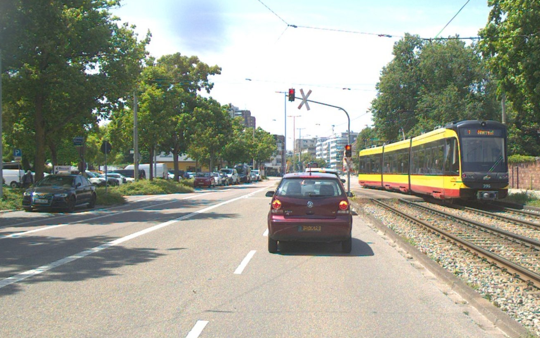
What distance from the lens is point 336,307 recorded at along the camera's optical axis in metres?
7.42

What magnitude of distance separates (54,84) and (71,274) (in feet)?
78.4

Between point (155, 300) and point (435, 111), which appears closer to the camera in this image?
point (155, 300)

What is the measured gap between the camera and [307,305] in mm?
7600

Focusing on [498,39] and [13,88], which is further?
[498,39]

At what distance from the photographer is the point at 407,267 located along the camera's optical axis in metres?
10.7

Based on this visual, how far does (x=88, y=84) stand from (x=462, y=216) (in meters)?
18.7

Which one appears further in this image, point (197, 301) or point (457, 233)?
point (457, 233)

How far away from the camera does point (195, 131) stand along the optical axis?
62335 millimetres

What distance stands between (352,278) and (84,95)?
2431cm

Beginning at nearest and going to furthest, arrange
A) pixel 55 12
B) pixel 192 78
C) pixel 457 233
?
pixel 457 233, pixel 55 12, pixel 192 78

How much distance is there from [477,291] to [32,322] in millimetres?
5002

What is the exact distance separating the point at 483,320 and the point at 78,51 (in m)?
28.9

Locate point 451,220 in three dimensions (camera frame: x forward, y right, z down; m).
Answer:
(21.32, 5.89, 1.58)

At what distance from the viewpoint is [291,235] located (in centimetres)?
1212

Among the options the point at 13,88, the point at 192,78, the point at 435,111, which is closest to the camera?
the point at 13,88

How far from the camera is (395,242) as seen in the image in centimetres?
1461

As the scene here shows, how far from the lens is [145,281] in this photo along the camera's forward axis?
9.35m

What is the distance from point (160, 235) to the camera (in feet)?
52.2

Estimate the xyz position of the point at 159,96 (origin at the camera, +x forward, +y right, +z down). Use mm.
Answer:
(51944, -8430, -5299)

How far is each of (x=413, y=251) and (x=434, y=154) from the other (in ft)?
65.5

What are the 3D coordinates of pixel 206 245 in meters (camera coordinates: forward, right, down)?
(13.87, -1.30, 1.49)

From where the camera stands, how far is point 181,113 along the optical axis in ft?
216
